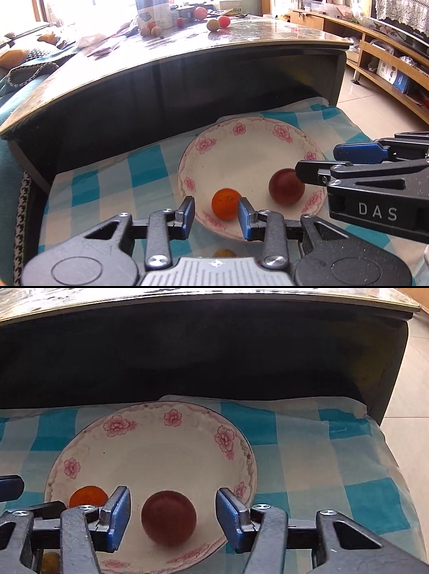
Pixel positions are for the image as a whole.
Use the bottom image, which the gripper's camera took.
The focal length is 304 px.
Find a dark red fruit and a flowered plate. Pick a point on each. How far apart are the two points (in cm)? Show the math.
Dark red fruit: pixel (169, 519), depth ≈ 20.5 cm
Flowered plate: pixel (238, 459), depth ≈ 25.0 cm
Gap in the image plane ≈ 6.8 cm
Depth gap = 25.0 - 20.5 = 4.5 cm
Distance = √(gap in the image plane² + depth gap²) = √(6.8² + 4.5²) = 8.2 cm
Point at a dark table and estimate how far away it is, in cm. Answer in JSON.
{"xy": [173, 345], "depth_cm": 29.5}
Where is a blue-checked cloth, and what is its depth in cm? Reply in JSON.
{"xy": [336, 459], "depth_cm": 25.8}
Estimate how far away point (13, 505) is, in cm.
27.3
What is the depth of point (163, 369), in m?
0.32
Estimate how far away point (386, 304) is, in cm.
21.6
